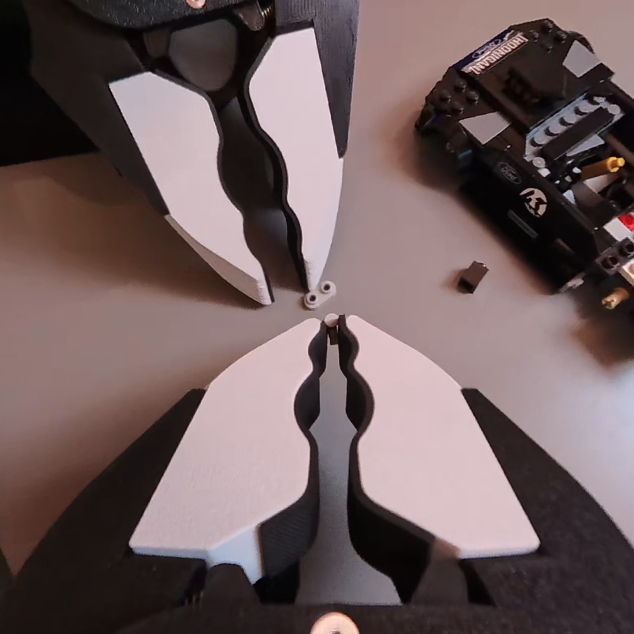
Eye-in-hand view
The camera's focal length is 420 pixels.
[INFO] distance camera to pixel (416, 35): 23.4 centimetres
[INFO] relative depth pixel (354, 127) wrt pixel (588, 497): 15.3 centimetres
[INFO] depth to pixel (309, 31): 14.2 centimetres
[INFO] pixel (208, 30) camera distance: 15.1 centimetres
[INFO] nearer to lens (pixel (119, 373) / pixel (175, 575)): pixel (175, 575)
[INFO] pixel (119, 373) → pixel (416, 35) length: 23.0 centimetres
